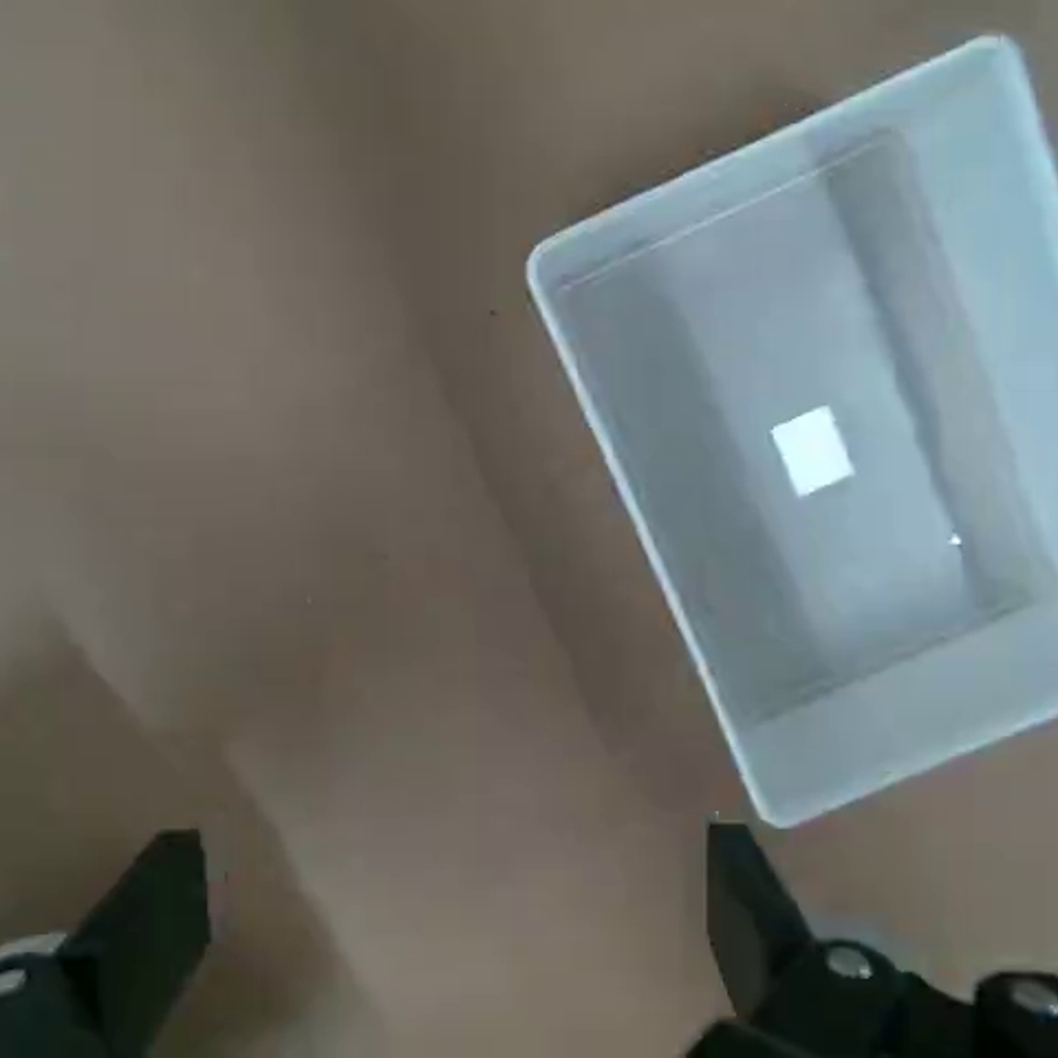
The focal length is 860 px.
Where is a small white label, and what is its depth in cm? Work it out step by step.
Position in the image: (812, 450)
Opposite edges: (799, 417), (827, 486)
Span in the image = sqrt((827 - 799)^2 + (486 - 417)^2) = 74 px
Actual span ≈ 4.5 cm
Distance from the camera = focal length * actual span / span in the image = 860 * 4.5 / 74 = 52.3 cm
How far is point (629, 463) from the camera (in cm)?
50.5
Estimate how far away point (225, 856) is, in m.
0.550
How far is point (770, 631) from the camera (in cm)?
52.4
